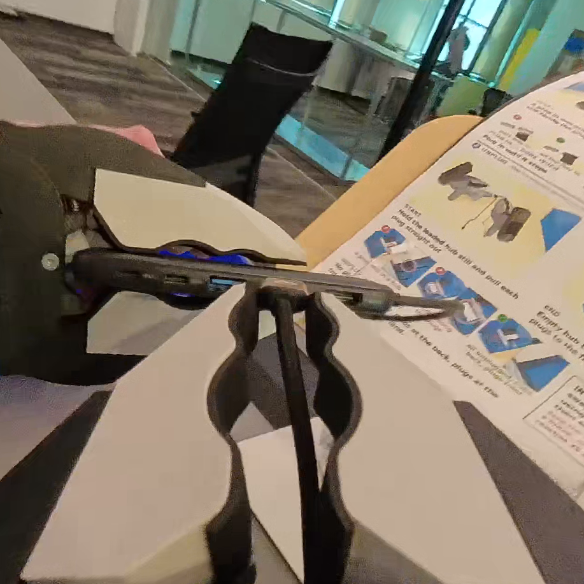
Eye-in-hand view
depth of point [192, 39]: 525.8 centimetres
distant one of point [102, 525], point [55, 81]: Point [55, 81]
shallower of point [521, 423] and point [224, 559]: Point [224, 559]
measured distance point [213, 167] to point [192, 39]: 434.6 centimetres
larger camera distance point [534, 514] or point [213, 167]: Point [213, 167]
range point [521, 423] to point [534, 514]: 26.5 centimetres
point [55, 81]–point [224, 559] distance: 407.3 centimetres
